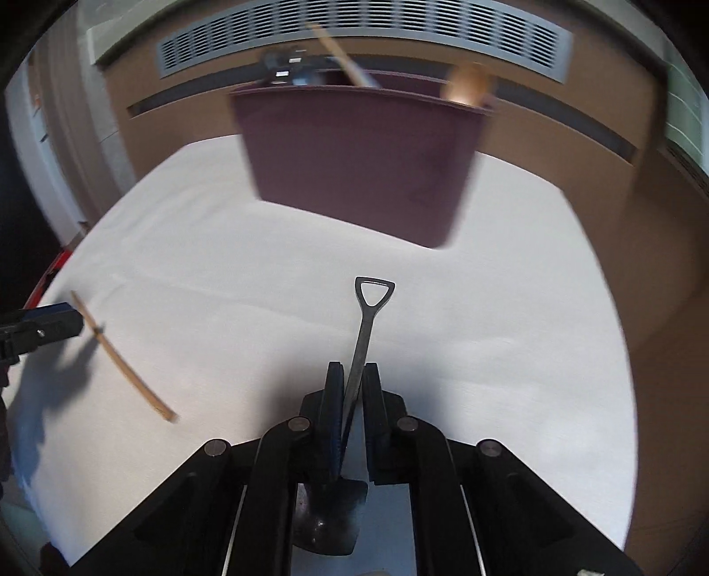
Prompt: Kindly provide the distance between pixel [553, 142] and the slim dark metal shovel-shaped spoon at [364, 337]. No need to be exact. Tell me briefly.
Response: About 0.35 metres.

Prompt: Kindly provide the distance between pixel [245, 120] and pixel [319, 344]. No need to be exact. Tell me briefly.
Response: About 0.18 metres.

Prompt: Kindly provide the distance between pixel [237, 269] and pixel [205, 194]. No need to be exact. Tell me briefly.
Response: About 0.13 metres.

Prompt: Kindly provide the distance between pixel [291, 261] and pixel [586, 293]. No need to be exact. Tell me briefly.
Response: About 0.24 metres.

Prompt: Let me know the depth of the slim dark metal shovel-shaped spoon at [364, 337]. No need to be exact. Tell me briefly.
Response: 0.14 metres, roughly.

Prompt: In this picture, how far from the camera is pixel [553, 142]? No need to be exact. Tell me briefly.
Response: Roughly 0.24 metres from the viewpoint.

